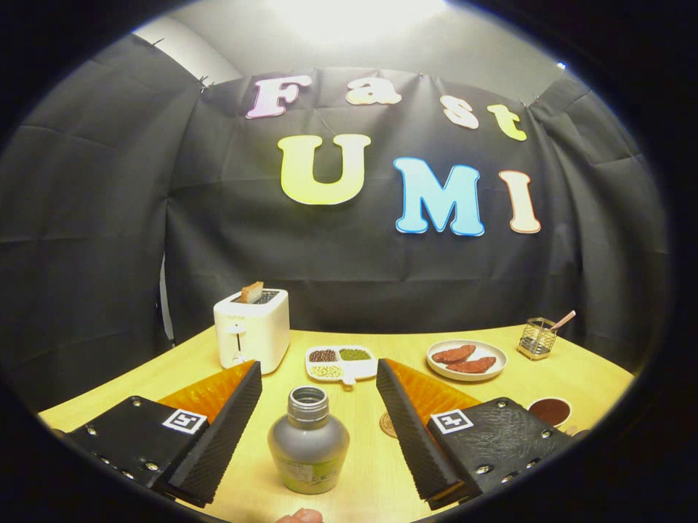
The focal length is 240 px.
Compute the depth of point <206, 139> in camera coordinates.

27.7 inches

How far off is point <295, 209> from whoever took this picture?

28.3 inches

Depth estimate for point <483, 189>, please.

29.1 inches

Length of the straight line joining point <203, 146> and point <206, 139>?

1.4 inches

